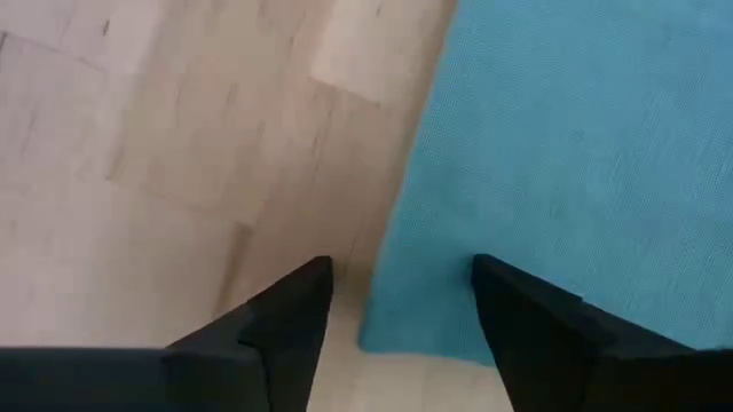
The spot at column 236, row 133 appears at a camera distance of 93 mm.
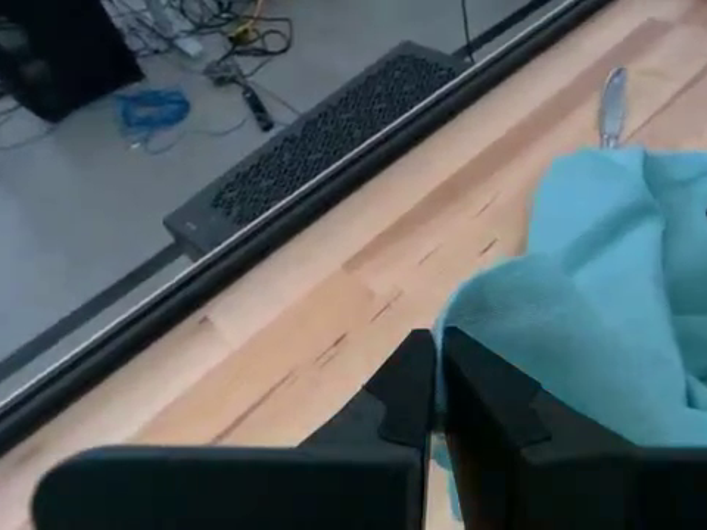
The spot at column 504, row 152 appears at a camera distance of 423 mm.
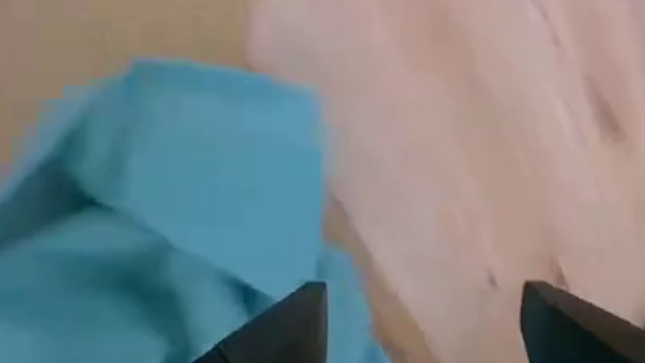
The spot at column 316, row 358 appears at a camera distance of 91 mm.
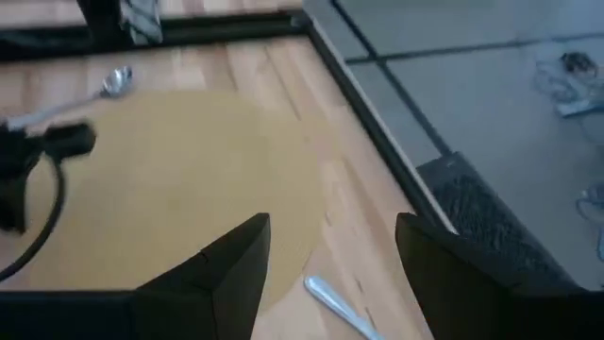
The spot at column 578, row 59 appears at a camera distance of 2479 mm.
